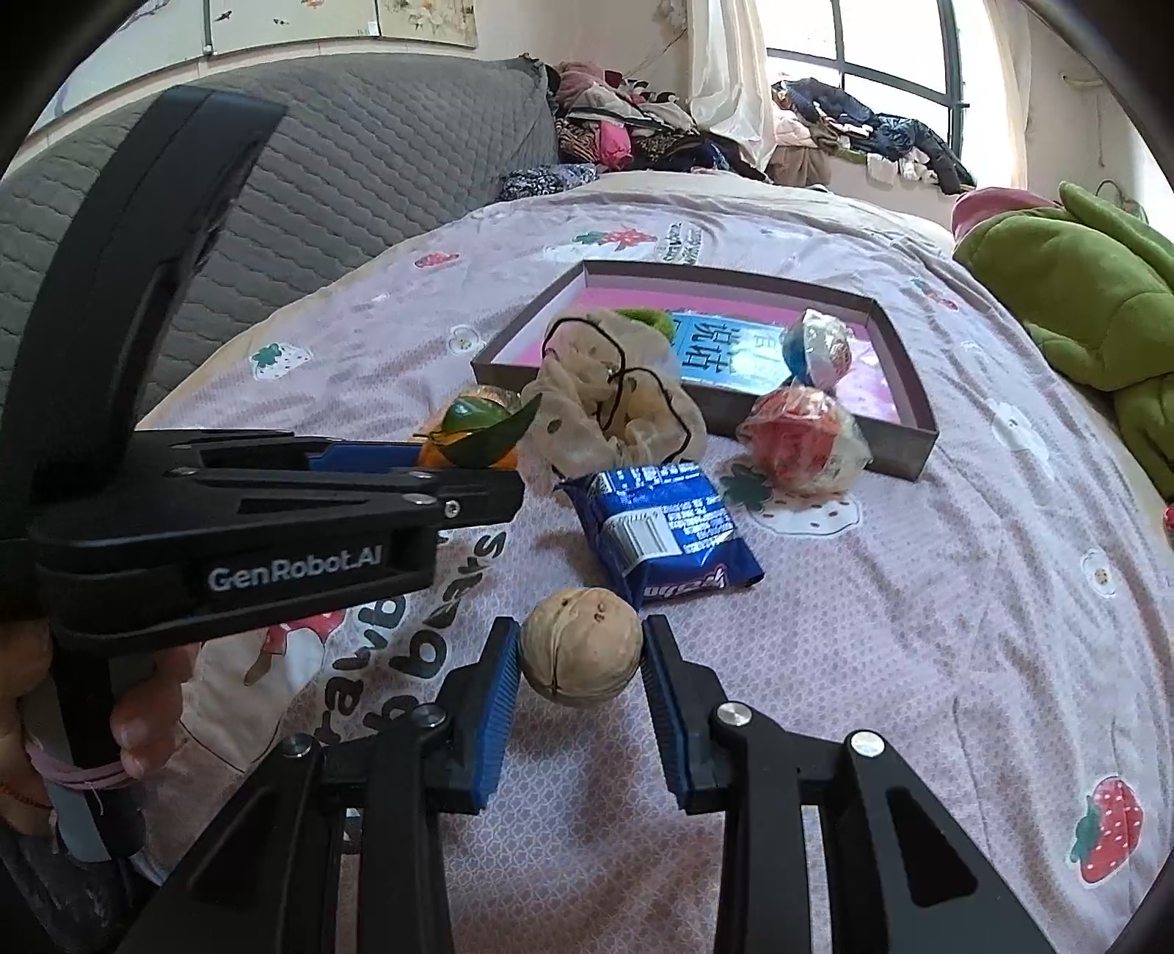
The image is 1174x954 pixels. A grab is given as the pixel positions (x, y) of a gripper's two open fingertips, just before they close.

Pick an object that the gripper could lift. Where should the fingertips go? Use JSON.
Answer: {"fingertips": [[734, 419], [861, 487]]}

